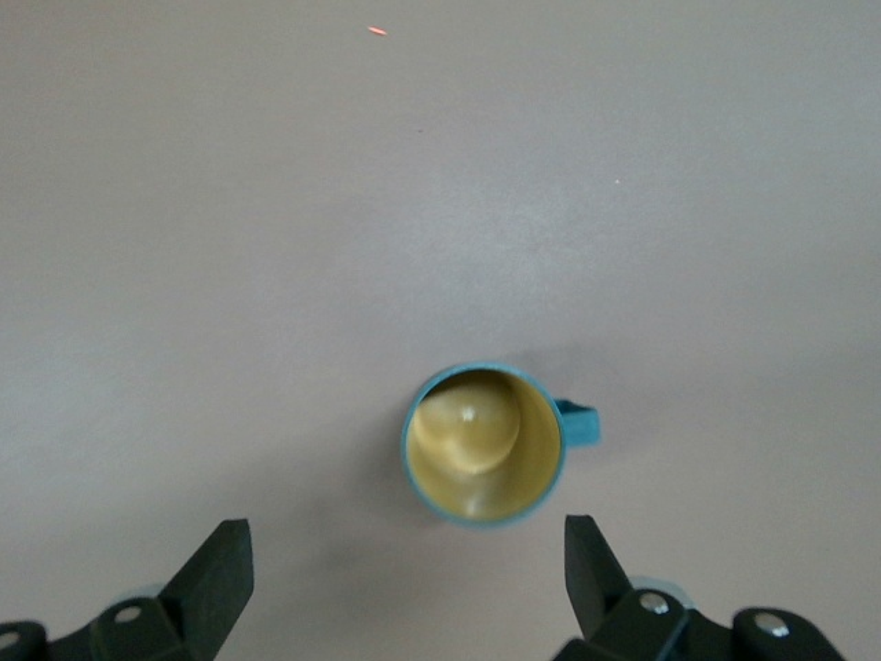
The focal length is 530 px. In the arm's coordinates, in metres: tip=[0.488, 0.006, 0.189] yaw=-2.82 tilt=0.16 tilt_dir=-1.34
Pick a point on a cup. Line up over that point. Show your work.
Cup: pixel (487, 437)
Where the gripper would land: (421, 435)
Offset right in the picture ≈ 0.045 m
Offset up in the picture ≈ -0.002 m
Picture right, in the arm's axes = (cos(yaw), sin(yaw)) = (cos(-2.82), sin(-2.82)) = (-0.949, -0.316)
Picture up, in the arm's axes = (-sin(yaw), cos(yaw)) = (0.316, -0.949)
Move = offset right × picture right + offset up × picture up = 0.045 × (-0.949, -0.316) + (-0.002) × (0.316, -0.949) = (-0.043, -0.012) m
Target = tip + move = (0.488, 0.006) + (-0.043, -0.012) = (0.445, -0.006) m
Distance to move = √((-0.043)² + (-0.012)²) = 0.045 m
Lined up before moving (within 0.02 m)? 0.045 ≥ 0.02, so no
